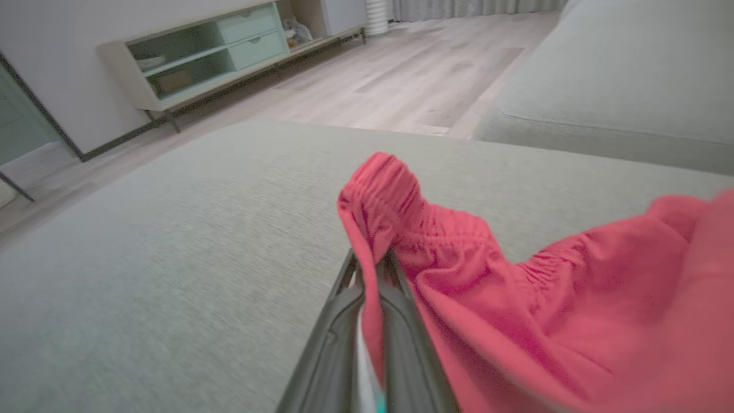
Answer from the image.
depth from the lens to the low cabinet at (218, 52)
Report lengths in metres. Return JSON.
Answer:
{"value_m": 1.745}
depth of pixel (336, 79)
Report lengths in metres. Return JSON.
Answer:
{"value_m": 1.889}
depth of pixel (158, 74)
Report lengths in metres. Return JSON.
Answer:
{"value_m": 1.598}
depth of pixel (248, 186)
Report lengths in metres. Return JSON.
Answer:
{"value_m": 0.259}
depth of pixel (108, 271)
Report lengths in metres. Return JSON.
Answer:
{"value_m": 0.208}
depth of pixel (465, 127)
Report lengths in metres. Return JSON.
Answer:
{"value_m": 1.071}
